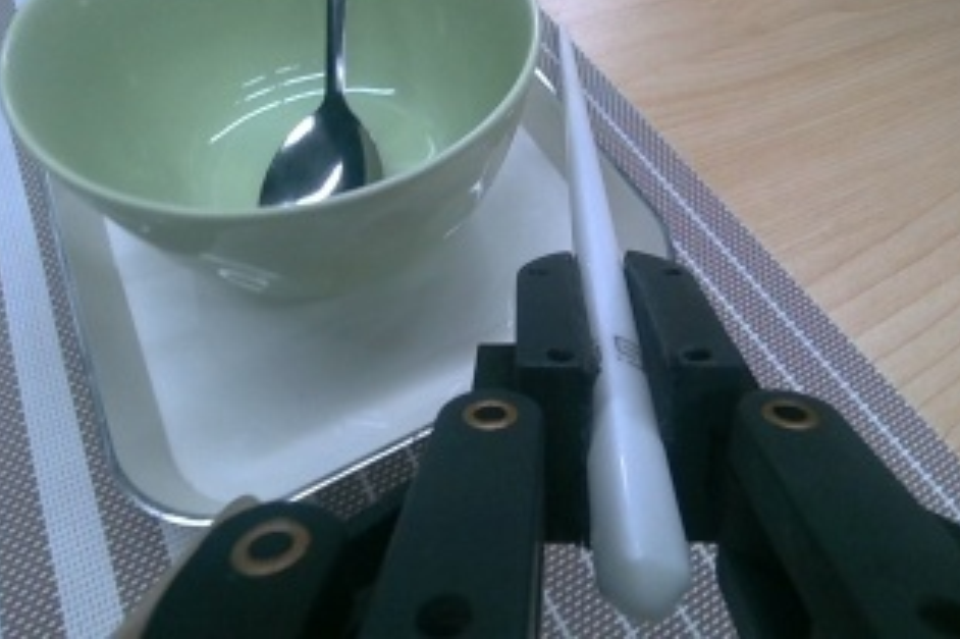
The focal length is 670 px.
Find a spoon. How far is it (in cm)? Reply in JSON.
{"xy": [325, 166], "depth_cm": 18.2}
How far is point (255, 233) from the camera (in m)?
0.13
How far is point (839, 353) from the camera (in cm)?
19.5
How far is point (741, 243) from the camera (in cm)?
21.5
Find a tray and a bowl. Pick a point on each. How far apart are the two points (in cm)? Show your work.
Tray: at (261, 392), depth: about 17.3 cm
Bowl: at (163, 62), depth: about 18.6 cm
Difference across the image: about 9.6 cm
Depth difference = 18.6 - 17.3 = 1.3 cm
Straight-line distance = sqrt(difference across the image^2 + depth difference^2) = sqrt(9.6^2 + 1.3^2) = 9.7 cm
